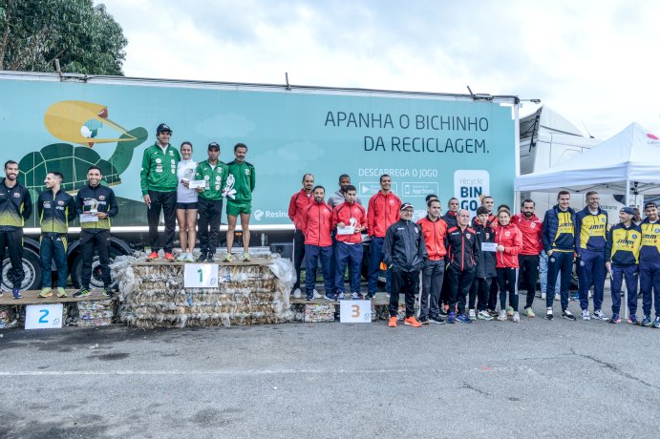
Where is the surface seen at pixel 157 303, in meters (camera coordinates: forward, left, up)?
(6.69, 2.31, -1.13)

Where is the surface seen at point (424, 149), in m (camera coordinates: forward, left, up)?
(9.08, -1.71, 1.27)

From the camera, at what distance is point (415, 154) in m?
9.02

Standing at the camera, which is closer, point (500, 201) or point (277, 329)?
point (277, 329)

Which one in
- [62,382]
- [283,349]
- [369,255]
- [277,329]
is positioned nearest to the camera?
[62,382]

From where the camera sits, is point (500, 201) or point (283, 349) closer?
point (283, 349)

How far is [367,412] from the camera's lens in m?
3.81

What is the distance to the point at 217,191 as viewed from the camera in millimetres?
7090

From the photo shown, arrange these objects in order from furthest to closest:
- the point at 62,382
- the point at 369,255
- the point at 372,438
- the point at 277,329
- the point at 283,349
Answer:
the point at 369,255 → the point at 277,329 → the point at 283,349 → the point at 62,382 → the point at 372,438

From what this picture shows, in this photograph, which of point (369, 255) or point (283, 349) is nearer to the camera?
point (283, 349)

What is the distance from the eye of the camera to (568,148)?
10628 mm

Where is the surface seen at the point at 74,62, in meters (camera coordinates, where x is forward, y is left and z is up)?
(16.09, 8.18, 5.04)

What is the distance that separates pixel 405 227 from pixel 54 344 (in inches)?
180

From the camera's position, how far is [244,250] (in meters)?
7.24

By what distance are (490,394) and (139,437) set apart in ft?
9.11

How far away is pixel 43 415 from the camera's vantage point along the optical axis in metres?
3.73

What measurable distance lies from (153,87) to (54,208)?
2.51 meters

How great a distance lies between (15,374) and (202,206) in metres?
3.14

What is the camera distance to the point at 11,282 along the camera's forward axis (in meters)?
7.43

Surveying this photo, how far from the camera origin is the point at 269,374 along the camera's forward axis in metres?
4.74

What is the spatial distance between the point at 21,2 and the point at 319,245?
45.0ft

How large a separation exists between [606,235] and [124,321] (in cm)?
711

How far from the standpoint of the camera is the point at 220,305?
684 cm
